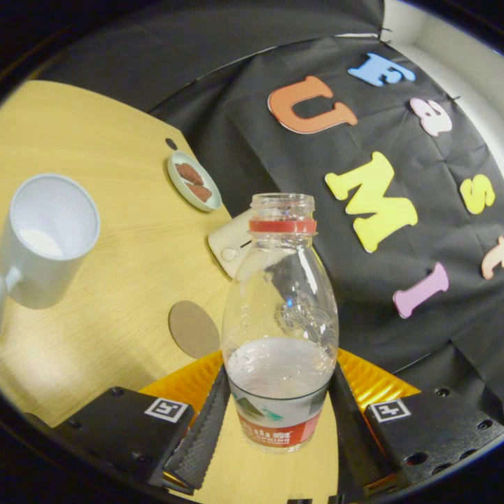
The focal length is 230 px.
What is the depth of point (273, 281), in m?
0.097
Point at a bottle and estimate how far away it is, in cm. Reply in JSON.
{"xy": [281, 320], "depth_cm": 9.5}
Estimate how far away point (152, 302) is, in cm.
24.3
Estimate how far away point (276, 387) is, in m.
0.093
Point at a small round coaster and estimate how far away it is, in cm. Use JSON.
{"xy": [191, 324], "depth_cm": 27.5}
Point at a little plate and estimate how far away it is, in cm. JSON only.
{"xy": [197, 201], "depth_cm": 48.1}
